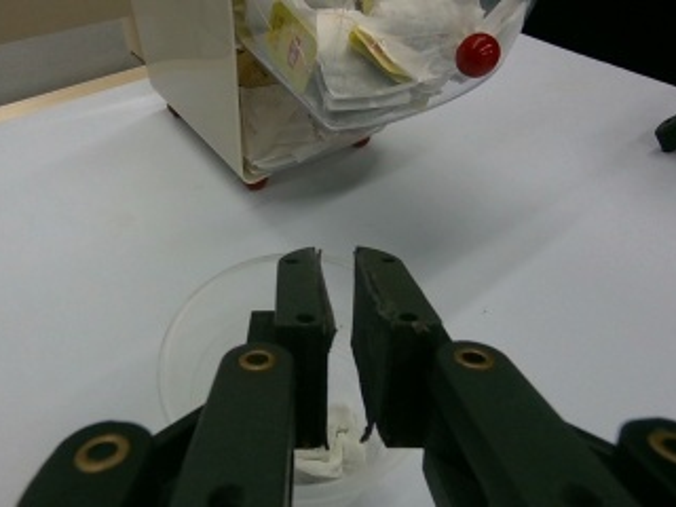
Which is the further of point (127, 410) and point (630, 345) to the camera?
point (630, 345)

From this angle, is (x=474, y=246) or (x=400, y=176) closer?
(x=474, y=246)

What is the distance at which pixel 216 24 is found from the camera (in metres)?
0.232

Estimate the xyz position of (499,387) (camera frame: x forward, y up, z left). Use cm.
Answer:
(6.6, -1.9, -2.2)

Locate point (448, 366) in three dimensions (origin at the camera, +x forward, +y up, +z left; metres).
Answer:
(0.070, -0.017, -0.016)

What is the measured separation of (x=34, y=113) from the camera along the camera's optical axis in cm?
37.0

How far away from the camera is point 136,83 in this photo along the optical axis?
413mm

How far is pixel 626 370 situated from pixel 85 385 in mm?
258

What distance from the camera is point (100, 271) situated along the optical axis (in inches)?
9.98

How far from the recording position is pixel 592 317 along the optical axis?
0.828 feet

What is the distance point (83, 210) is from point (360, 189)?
0.609 feet

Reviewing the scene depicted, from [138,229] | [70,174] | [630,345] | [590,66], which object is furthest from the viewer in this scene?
[590,66]

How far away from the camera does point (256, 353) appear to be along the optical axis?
2.81 inches

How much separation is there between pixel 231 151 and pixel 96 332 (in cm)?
13.4

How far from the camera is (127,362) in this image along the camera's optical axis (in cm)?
21.5

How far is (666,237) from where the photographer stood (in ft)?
0.996

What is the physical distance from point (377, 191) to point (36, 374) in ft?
0.743
